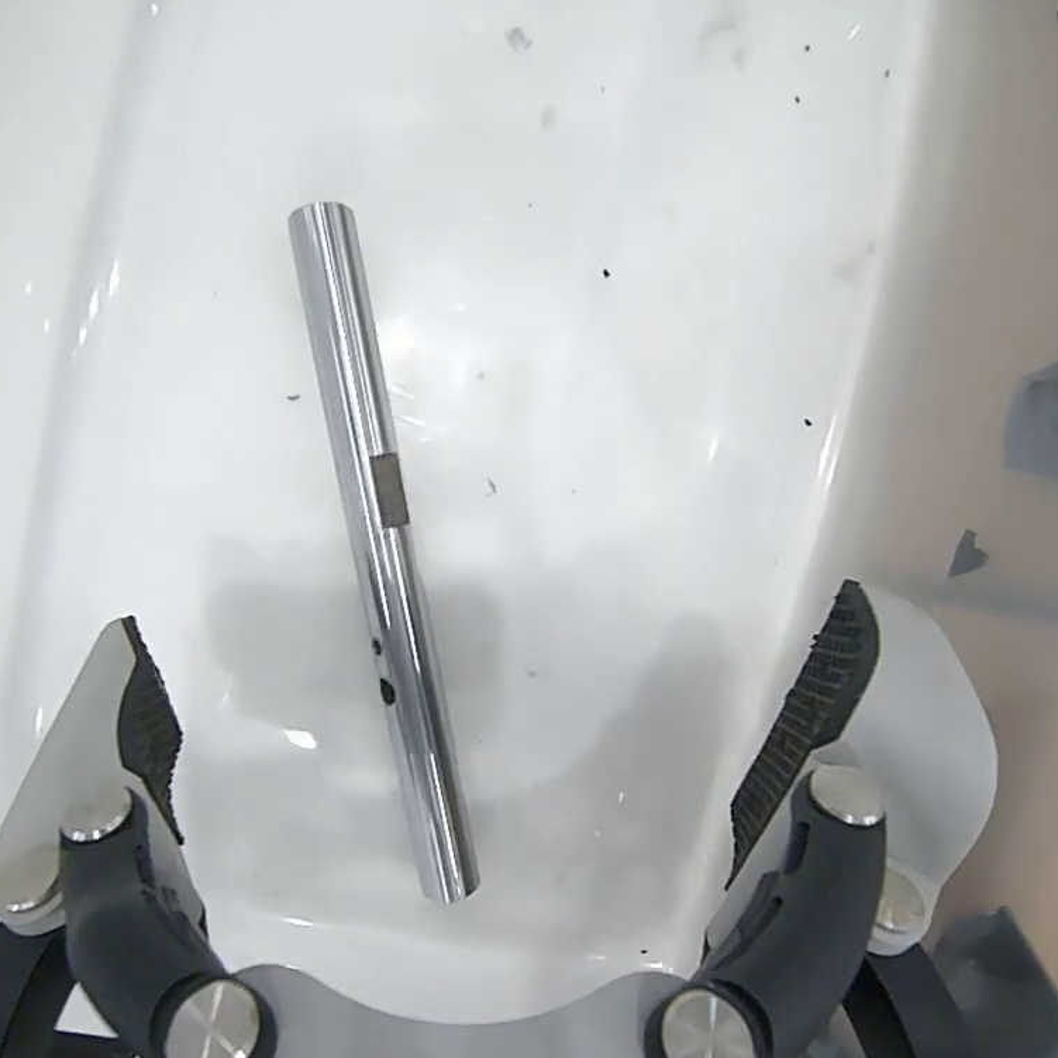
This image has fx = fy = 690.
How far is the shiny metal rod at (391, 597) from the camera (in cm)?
15.5
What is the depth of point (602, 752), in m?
0.161
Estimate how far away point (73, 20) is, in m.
0.138
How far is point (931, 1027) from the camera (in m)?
0.067
